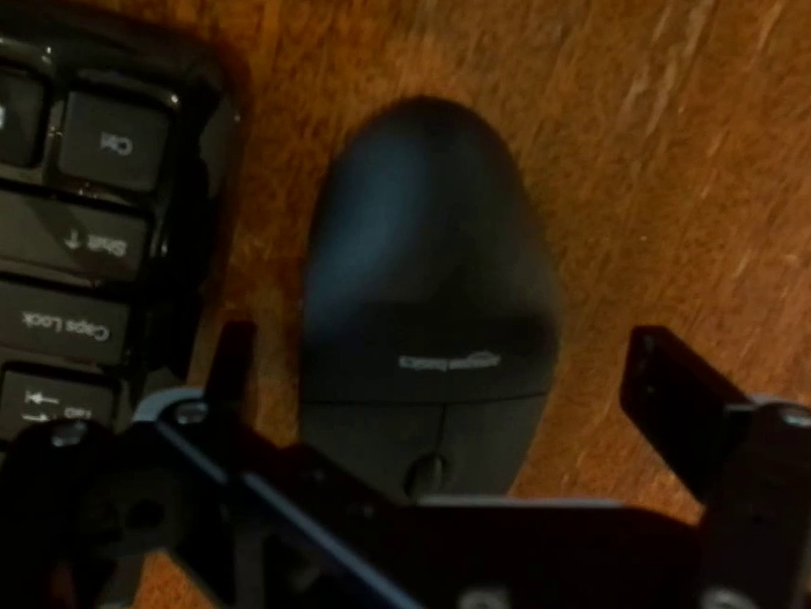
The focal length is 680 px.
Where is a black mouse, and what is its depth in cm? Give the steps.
Position in the image: (430, 276)
Edge pixels: (305, 294), (559, 305)
Span in pixels = sqrt((559 - 305)**2 + (305 - 294)**2) = 254 px
True span ~ 5.7 cm
Depth = focal length * true span / span in pixels = 680 * 5.7 / 254 = 15.3 cm
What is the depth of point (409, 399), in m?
0.147
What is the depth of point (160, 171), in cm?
13.8
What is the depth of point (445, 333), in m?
0.142
